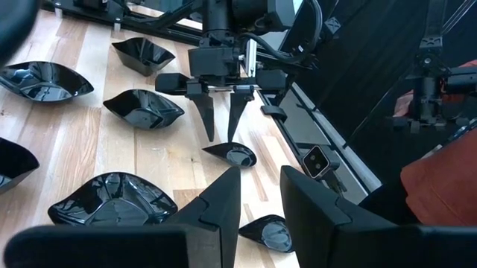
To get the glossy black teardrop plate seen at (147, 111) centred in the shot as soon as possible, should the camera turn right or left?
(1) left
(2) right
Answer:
(1)
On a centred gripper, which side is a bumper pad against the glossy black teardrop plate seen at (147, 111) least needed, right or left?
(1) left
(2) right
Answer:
(2)
